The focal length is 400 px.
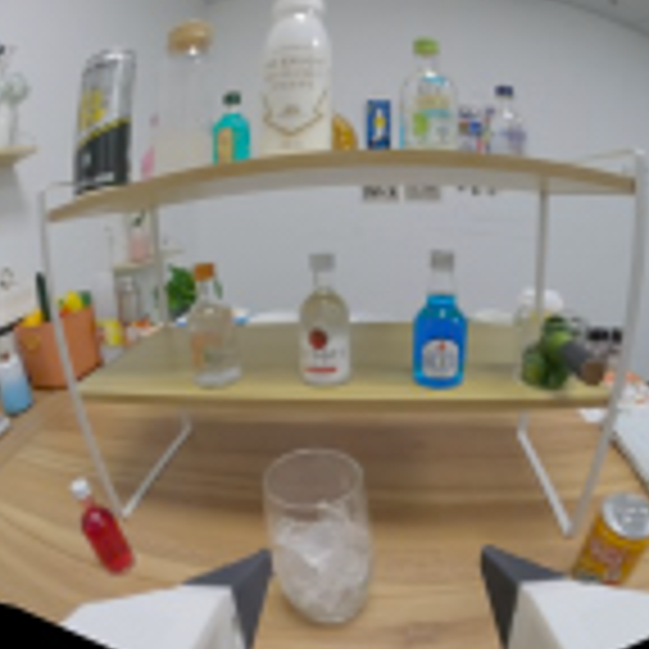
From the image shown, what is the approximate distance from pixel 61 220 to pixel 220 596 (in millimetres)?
328

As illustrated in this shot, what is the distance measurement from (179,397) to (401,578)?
24.0 centimetres

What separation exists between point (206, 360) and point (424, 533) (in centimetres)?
25.4

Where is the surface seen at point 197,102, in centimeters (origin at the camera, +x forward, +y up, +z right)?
(25.9, 17.3, -10.1)

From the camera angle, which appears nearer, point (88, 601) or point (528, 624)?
point (528, 624)

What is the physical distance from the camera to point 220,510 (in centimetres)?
38.2

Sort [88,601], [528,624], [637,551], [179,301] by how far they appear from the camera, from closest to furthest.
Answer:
[528,624] → [637,551] → [88,601] → [179,301]

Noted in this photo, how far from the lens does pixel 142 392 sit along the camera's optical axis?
0.309 meters

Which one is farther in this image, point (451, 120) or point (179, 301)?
point (179, 301)

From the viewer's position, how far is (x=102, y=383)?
13.10 inches

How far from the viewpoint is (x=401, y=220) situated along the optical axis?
78.27 inches

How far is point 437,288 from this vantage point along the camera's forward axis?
0.276 metres

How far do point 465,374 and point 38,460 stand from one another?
0.606 m

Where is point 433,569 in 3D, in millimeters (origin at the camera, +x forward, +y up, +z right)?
(286, -211, 90)

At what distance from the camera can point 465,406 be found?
0.266 m

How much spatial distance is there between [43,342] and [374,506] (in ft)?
2.372

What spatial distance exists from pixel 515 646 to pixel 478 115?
2.213 metres

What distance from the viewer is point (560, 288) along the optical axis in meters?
1.946

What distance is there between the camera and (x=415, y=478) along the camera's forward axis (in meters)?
0.414

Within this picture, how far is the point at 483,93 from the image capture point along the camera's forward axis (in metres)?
1.729

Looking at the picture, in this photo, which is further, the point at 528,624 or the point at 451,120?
the point at 451,120

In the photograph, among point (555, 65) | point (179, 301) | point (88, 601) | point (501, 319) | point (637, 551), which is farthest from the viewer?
point (555, 65)

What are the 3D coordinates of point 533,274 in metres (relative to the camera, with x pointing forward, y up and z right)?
(1.951, 0.298, 1.128)
